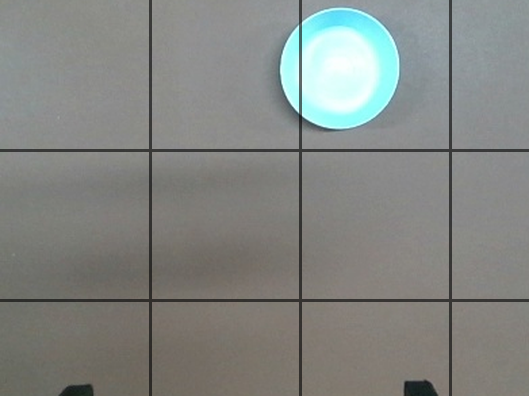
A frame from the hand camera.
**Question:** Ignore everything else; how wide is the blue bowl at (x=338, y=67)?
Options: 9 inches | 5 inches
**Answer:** 5 inches

